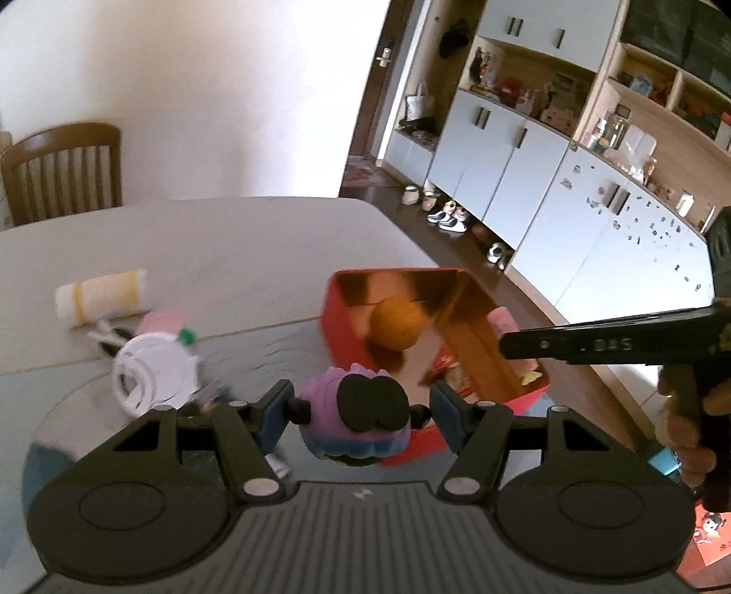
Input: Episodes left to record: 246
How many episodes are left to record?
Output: 246 episodes
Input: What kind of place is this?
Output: A room in a home
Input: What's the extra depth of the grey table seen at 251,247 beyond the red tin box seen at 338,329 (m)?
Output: 0.121
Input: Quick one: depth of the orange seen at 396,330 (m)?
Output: 0.318
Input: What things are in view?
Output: A table with a red divided box and small items, a wooden chair, white cabinets, shoes, and black grippers, one holding a purple object.
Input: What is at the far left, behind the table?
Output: A wooden chair
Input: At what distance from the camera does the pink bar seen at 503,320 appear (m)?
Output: 0.231
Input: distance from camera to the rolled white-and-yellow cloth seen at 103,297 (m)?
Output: 0.262
